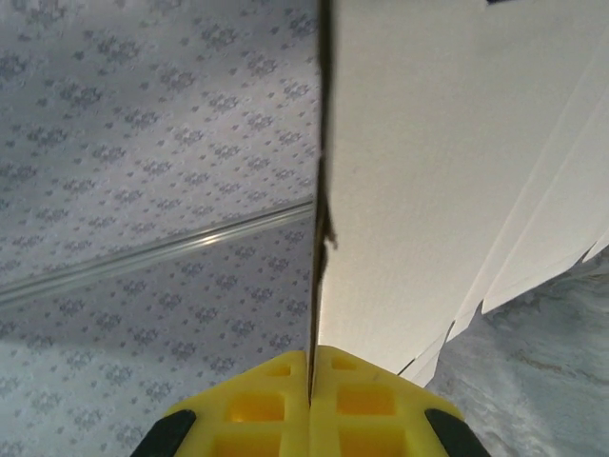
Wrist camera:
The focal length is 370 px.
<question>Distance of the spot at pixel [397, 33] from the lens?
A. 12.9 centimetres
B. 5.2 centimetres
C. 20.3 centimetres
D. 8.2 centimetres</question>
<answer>D</answer>
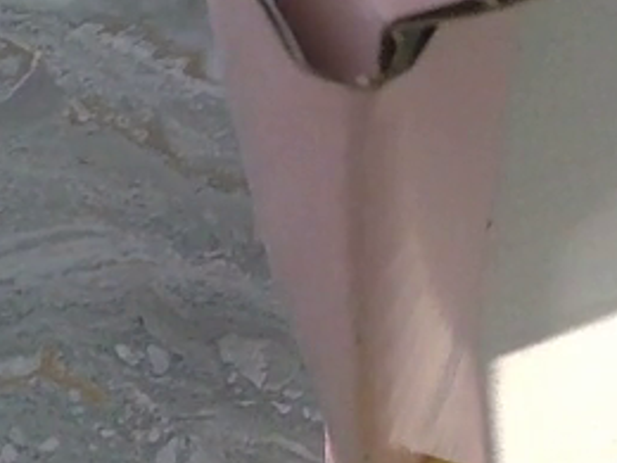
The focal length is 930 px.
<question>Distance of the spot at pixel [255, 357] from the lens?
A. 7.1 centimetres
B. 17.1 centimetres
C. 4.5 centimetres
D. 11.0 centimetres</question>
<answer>B</answer>
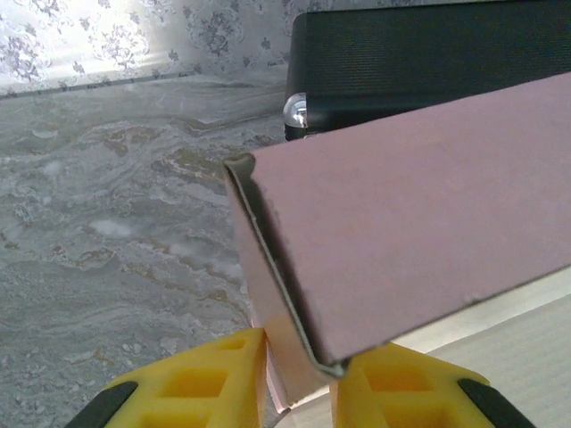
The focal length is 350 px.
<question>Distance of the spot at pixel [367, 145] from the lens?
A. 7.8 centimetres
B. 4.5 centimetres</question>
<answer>A</answer>
